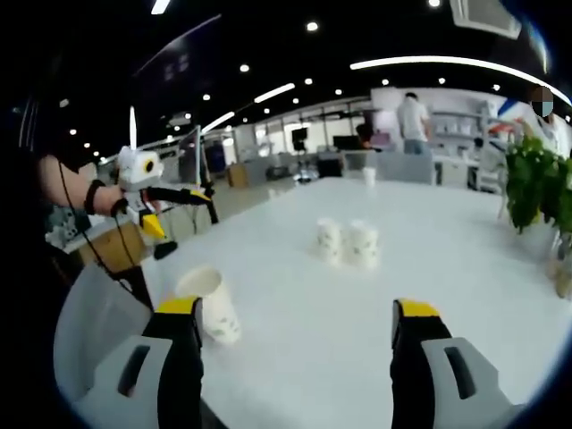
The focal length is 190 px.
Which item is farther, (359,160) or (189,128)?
(189,128)

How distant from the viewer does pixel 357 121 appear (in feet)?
16.962

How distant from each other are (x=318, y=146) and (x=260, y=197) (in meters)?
3.084

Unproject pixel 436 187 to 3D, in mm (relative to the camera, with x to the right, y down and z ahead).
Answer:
(753, -163, 799)

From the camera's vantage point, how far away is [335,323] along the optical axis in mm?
245

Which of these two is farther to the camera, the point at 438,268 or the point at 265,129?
the point at 265,129

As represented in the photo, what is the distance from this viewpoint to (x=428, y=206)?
0.587 metres

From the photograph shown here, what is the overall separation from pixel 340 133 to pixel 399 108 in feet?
13.143

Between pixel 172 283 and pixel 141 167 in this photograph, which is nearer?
pixel 141 167

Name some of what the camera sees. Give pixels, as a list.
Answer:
- plant (536, 183)

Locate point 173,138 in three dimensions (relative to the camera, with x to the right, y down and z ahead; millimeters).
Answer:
(-4126, -2709, 5078)

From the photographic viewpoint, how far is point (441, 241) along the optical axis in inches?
14.72

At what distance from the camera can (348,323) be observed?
0.241 meters

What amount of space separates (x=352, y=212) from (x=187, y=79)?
3.983 metres

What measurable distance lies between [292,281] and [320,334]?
135mm

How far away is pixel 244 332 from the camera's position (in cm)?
24.5

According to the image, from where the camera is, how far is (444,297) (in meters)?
0.228

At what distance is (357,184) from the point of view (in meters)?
1.018
